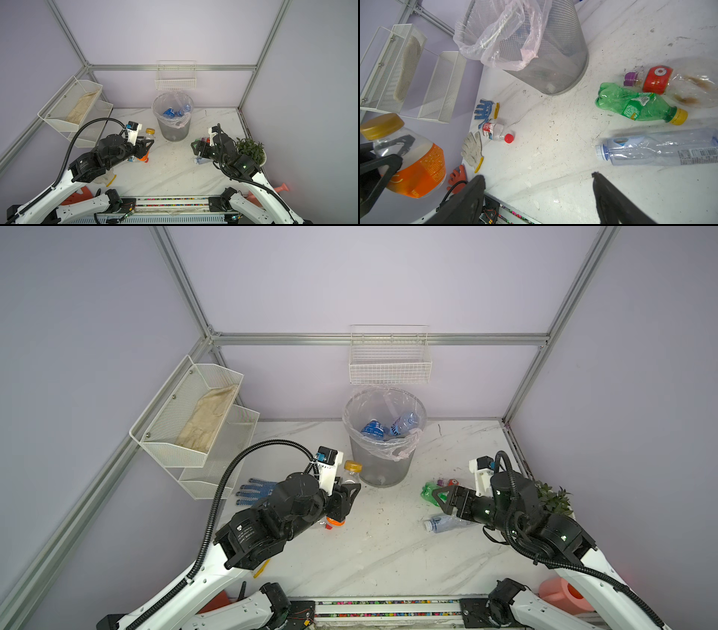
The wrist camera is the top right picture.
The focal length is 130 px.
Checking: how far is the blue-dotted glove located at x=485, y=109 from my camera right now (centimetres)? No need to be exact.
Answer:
68
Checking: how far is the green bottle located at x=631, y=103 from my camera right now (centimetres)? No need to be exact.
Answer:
27
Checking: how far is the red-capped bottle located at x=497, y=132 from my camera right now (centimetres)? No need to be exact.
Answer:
51
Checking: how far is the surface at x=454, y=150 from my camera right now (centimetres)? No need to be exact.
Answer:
70
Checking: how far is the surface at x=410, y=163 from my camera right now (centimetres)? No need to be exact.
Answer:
20
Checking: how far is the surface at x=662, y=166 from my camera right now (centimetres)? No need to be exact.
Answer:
24
